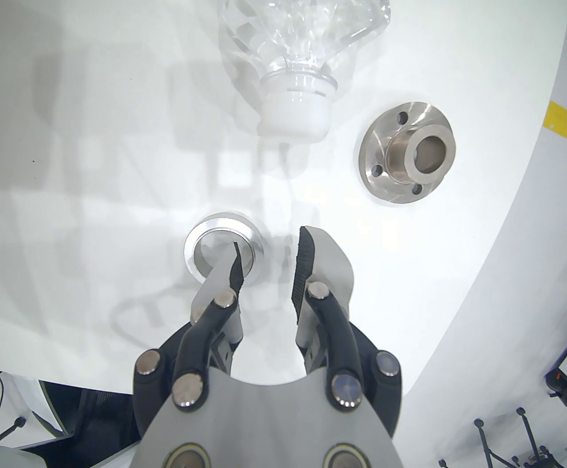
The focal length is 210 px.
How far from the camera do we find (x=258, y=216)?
14.3 cm

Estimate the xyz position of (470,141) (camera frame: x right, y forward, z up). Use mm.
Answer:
(127, 133, 62)

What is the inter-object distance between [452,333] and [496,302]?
0.903 feet

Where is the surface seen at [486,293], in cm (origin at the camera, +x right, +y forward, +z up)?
(103.4, 101.7, -28.4)

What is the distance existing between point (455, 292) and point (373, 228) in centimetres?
9.6

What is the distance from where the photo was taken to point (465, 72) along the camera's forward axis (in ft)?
0.389

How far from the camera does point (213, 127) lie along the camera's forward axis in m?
0.124

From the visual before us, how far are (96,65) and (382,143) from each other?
0.557 feet

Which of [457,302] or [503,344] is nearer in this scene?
[457,302]

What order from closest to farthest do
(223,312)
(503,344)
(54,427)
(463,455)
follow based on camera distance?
(223,312) → (54,427) → (503,344) → (463,455)

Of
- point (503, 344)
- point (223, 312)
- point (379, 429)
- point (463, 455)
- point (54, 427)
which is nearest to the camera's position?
point (379, 429)

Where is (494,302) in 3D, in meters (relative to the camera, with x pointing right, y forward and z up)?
(1.109, 1.039, -0.339)

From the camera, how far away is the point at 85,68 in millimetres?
110

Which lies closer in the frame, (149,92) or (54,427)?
(149,92)

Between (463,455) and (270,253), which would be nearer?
(270,253)

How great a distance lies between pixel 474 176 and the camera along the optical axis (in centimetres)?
14.1

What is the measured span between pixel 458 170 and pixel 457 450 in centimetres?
240.2

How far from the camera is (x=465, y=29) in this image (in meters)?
0.111

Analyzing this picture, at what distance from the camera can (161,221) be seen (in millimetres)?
142

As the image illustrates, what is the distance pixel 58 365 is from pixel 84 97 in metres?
0.224

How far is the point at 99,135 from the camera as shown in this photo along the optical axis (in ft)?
0.402

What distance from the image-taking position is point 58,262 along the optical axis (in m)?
0.148

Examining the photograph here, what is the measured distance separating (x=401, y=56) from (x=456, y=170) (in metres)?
0.081
